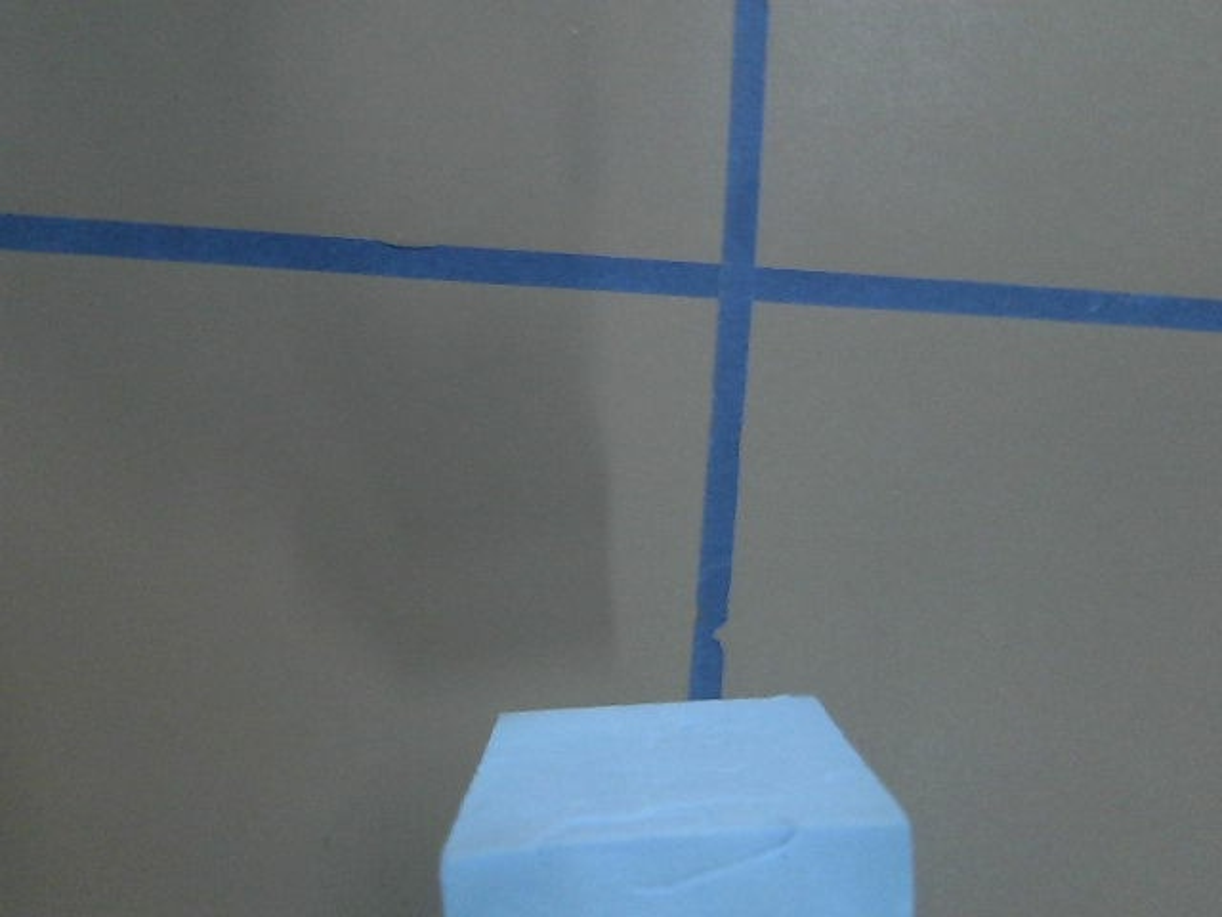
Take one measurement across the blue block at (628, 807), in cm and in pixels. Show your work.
Physical size: about 6.6 cm
Edges: (463, 807), (898, 807)
Size in the image = 898 - 463 = 435 px
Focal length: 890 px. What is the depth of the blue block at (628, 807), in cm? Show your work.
Distance = focal length * physical size / size in the image = 890 * 6.6 / 435 = 13.5 cm
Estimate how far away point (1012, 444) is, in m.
0.27
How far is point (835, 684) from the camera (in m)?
0.27
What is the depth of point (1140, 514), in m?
0.27
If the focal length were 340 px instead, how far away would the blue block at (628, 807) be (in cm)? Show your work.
Distance = focal length * physical size / size in the image = 340 * 6.6 / 435 = 5.2 cm
